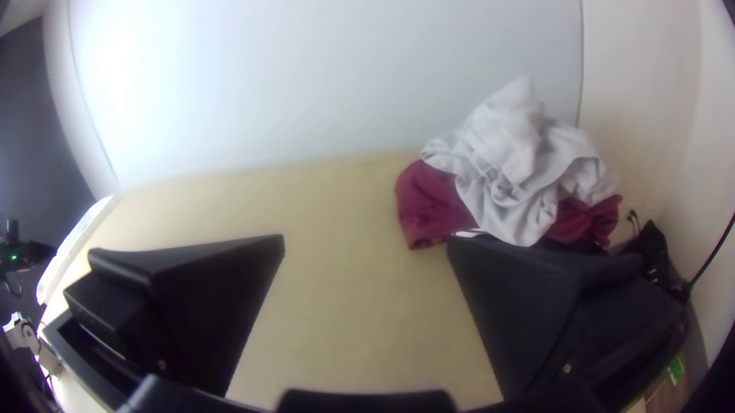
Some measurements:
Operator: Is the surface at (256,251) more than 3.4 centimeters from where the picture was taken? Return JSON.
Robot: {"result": true}
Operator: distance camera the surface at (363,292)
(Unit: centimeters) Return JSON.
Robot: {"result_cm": 28.4}
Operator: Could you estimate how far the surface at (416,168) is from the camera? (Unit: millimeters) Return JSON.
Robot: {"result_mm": 364}
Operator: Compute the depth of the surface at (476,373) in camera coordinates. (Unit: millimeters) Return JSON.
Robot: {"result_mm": 178}
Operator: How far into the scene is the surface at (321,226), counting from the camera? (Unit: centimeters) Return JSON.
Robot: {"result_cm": 39.3}
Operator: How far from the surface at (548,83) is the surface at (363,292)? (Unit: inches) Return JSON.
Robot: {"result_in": 25.7}
